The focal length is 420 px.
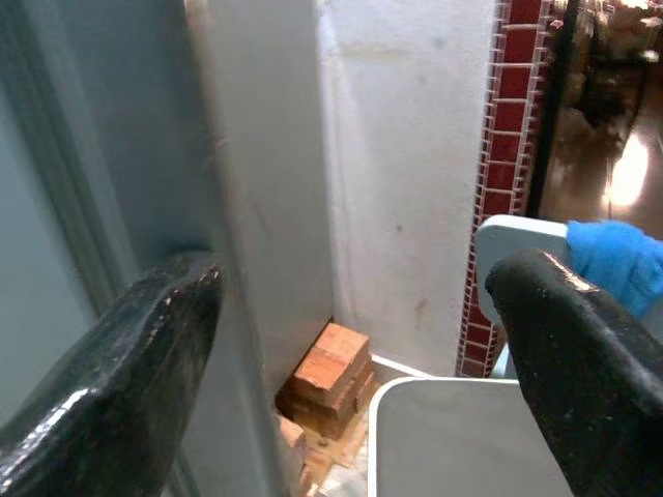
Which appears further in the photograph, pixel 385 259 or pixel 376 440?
pixel 385 259

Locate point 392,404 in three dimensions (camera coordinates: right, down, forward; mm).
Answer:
(88, 221, 582)

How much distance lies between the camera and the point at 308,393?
938 millimetres

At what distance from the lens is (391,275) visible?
0.955 meters

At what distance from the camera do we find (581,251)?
0.493 meters

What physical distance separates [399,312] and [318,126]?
0.461 m

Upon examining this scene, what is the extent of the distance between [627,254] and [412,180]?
42.3 cm

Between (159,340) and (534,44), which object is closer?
(159,340)

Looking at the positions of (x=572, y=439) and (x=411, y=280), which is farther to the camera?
(x=411, y=280)

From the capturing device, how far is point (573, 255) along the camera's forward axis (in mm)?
500

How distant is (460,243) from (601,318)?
797mm

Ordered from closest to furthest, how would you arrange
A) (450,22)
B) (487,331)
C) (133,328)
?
(133,328)
(450,22)
(487,331)

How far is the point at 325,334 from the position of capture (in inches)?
40.69

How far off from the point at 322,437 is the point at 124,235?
101.0cm

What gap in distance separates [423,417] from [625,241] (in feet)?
1.073

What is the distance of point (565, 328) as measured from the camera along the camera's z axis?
0.073 meters

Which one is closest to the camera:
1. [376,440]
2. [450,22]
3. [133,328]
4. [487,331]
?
[133,328]

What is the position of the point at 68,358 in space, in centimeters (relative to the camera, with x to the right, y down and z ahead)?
(-3.8, 1.7, 6.2)

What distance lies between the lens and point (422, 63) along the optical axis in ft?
2.383

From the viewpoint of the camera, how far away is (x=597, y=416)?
0.065 metres

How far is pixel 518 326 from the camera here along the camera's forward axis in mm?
90

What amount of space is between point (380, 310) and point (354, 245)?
0.175 meters

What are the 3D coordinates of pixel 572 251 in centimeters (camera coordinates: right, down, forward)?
(29.4, 0.6, 50.1)
